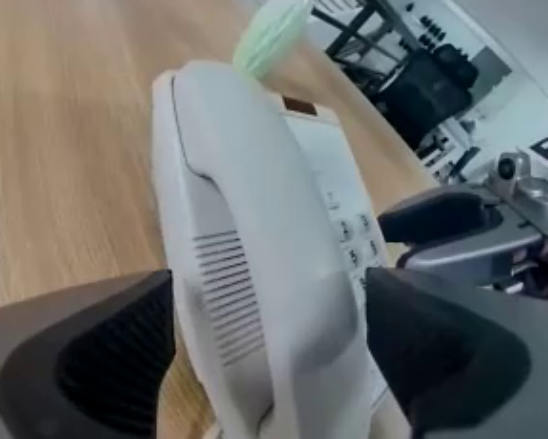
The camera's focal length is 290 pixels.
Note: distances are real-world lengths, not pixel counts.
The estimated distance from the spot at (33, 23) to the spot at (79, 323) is 254 mm.
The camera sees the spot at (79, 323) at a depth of 56 mm.
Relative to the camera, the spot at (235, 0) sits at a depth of 472 mm.
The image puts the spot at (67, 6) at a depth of 188 mm.
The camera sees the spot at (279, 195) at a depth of 114 mm.
